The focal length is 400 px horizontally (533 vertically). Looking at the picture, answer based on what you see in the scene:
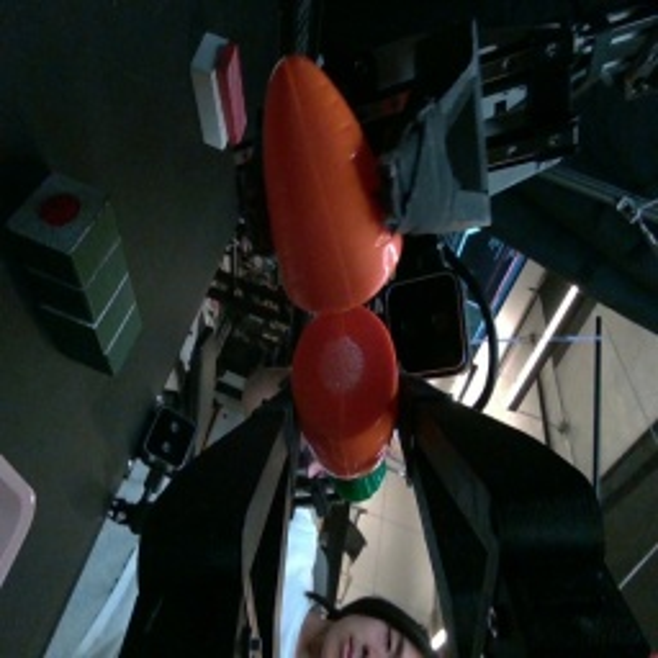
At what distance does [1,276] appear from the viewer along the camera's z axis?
20.0 centimetres

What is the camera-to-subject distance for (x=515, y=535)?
2.76 inches

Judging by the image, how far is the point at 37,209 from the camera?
0.201 m

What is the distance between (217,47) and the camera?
34.0cm

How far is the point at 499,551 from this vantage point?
0.229 ft

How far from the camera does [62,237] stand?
196 mm

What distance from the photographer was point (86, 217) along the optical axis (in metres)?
0.204

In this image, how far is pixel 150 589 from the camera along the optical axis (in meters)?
0.070

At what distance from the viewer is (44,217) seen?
199 millimetres

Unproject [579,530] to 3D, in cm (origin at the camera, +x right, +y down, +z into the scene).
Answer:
(4.4, 2.6, 7.0)

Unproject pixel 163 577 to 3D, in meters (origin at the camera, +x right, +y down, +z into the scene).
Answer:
(-0.029, 0.032, 0.070)
